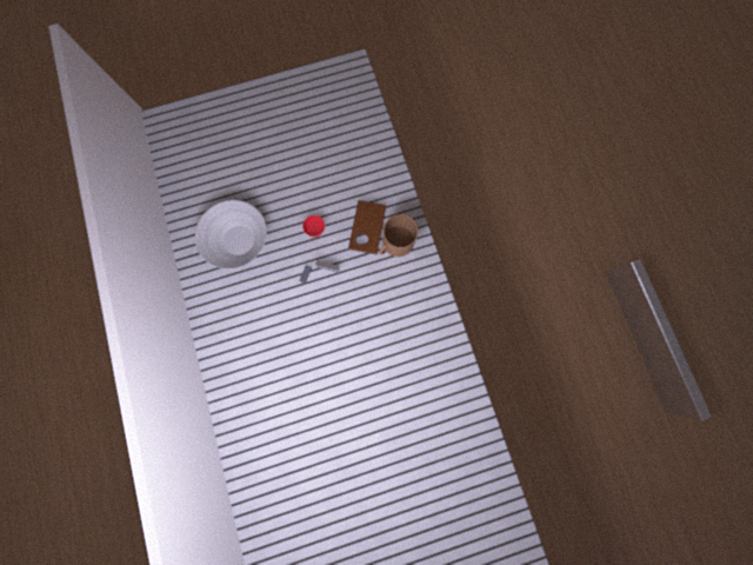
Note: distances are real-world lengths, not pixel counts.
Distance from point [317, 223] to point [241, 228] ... 226 mm
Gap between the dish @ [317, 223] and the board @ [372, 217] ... 78 mm
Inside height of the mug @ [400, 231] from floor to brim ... 91 mm
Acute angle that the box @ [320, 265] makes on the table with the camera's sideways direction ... 15°
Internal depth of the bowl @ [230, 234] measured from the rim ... 60 mm
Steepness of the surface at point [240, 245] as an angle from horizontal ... 0°
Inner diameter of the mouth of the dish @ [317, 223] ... 62 mm
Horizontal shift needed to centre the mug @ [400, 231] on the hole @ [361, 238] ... 108 mm
